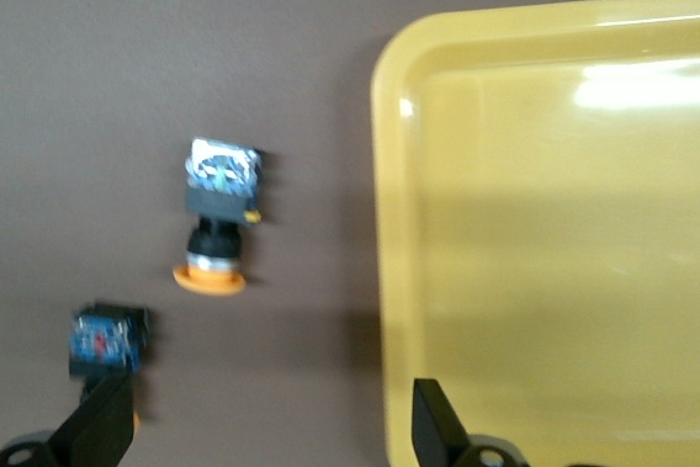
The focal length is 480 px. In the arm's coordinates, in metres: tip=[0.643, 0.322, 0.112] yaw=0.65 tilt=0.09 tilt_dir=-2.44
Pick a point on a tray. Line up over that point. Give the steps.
Tray: at (536, 127)
Where the gripper would land: (306, 292)
Gap right in the image ≈ 0.126 m
Gap up in the image ≈ 0.094 m
Image right, in the arm's axes = (cos(yaw), sin(yaw)) = (cos(0.65), sin(0.65)) = (0.796, 0.605)
Image up, in the arm's axes = (-sin(yaw), cos(yaw)) = (-0.605, 0.796)
Move = gap right × image right + gap up × image up = 0.126 × (0.796, 0.605) + 0.094 × (-0.605, 0.796) = (0.043, 0.151) m
New position = tip + move = (0.643, 0.322) + (0.043, 0.151) = (0.686, 0.473) m
Distance to move = √(0.043² + 0.151²) = 0.157 m
Lined up before the move (within 0.02 m)? 0.157 ≥ 0.02, so no
